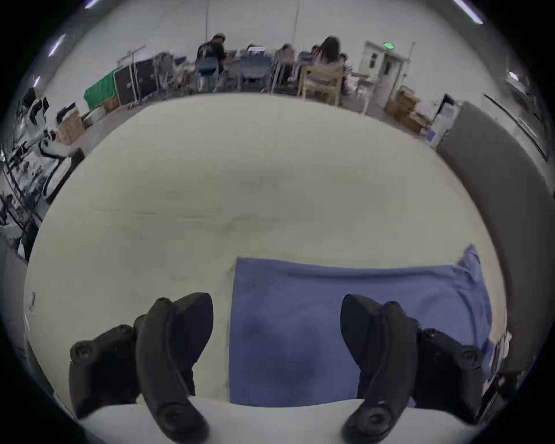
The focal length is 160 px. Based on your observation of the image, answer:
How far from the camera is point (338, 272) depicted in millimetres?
209

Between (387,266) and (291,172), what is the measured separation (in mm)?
247

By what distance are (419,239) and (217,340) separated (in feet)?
1.277

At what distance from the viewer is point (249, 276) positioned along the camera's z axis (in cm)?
19.6

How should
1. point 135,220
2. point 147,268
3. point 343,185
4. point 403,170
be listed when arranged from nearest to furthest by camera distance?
point 147,268
point 135,220
point 343,185
point 403,170

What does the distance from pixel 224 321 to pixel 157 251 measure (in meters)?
0.142

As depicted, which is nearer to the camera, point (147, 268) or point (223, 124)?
point (147, 268)

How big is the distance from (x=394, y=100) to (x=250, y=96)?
5871mm

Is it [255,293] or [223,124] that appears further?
[223,124]

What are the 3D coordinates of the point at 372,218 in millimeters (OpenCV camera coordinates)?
(174, -9, 272)

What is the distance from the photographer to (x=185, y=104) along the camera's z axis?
60.4cm

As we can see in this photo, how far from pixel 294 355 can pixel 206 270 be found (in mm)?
150

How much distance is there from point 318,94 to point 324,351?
3340 mm

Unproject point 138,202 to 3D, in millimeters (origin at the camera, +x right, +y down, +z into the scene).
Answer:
(-269, -39, 242)

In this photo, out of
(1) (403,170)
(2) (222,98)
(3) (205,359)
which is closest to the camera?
(3) (205,359)

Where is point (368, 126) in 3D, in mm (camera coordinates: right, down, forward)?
(430, -460, 617)

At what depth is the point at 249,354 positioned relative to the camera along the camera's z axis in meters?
0.143

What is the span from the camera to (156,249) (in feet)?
0.657

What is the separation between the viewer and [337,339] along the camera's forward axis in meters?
0.159

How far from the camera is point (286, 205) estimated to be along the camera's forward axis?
0.879 ft

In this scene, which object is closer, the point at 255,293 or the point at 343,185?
the point at 255,293

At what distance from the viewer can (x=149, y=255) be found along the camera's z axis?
19.3cm

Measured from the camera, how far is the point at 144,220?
224 millimetres
